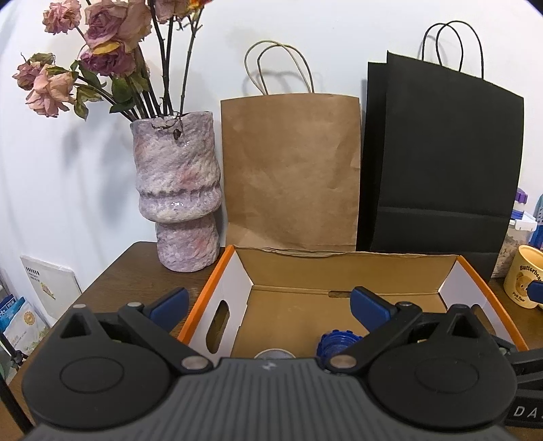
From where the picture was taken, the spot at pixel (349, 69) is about 33.1 cm away.
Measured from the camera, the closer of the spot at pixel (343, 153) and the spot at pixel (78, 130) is the spot at pixel (343, 153).
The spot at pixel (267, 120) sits 33.9 cm from the camera.
